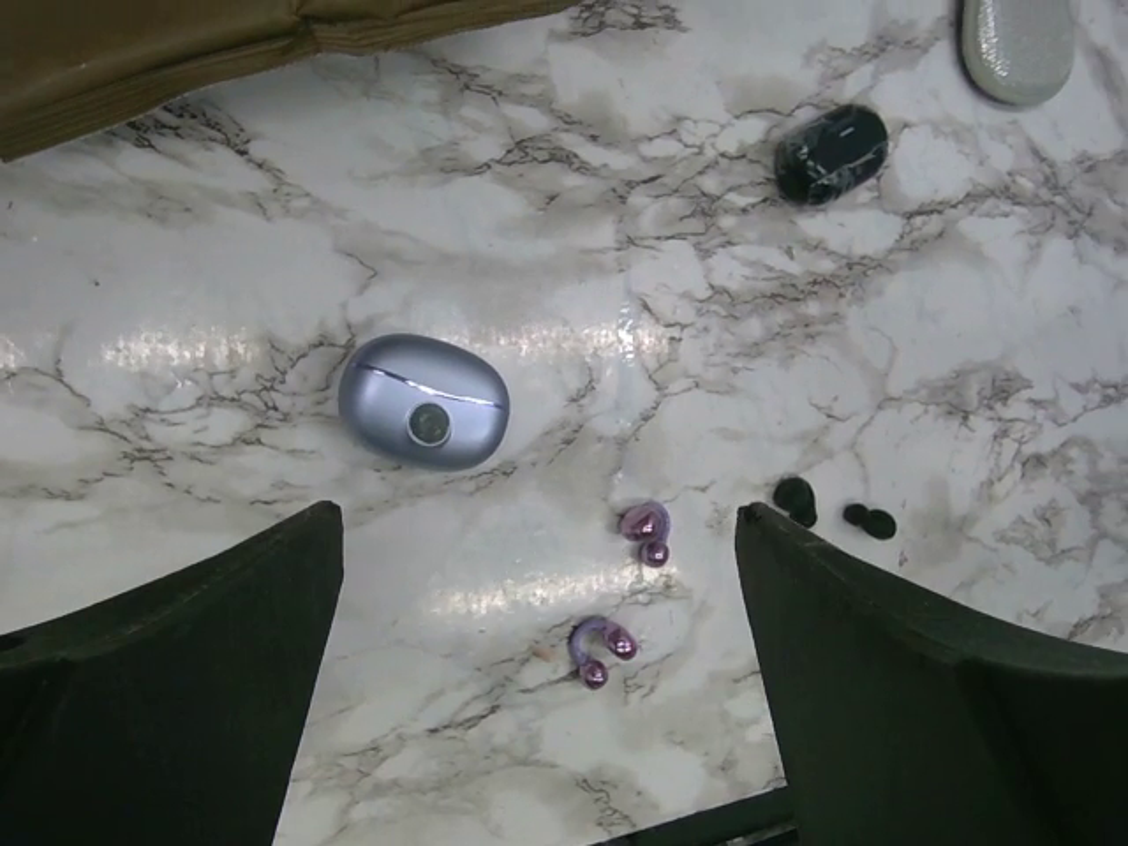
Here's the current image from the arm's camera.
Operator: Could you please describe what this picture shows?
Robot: A view between two dark gripper fingers shows a light, veined surface with a shiny lilac-blue case, a dark case, part of a pale case, two small purple clip-shaped earbuds, two small dark pieces and part of a brown package.
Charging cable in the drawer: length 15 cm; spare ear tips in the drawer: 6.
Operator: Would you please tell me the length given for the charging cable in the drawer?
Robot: 15 cm
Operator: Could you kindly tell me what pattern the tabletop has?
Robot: Marble-like grey and brown veining
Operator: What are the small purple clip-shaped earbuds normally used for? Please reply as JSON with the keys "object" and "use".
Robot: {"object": "purple clip-shaped earbuds", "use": "listening to audio"}
Operator: Teleop here, how wide is the lilac case located at (423, 399) so I can set the jaws? (Unit: inches) Answer in a sentence.
Robot: The lilac case located at (423, 399) is roughly 2.4 inches across.
